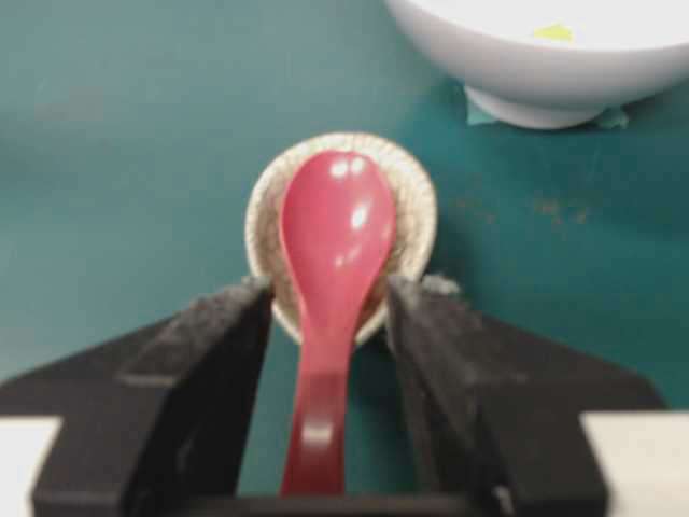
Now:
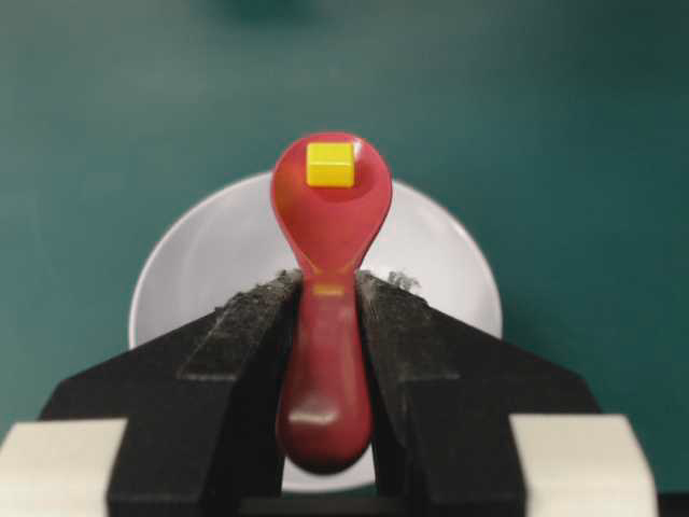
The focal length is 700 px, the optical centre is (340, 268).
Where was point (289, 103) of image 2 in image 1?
out of view
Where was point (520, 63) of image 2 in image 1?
out of view
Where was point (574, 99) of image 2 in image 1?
out of view
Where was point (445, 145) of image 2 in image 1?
out of view
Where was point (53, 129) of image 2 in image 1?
out of view
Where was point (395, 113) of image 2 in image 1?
out of view
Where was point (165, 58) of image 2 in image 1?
out of view
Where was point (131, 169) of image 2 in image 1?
out of view
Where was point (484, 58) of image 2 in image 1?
out of view
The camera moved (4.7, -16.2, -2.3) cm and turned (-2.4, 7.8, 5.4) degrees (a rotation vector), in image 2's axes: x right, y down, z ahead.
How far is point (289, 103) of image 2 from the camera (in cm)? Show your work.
Same point in image 1: out of view, so can't triangulate
Depth: about 45.8 cm
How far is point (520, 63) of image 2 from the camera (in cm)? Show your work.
Same point in image 1: out of view, so can't triangulate
Depth: about 48.1 cm
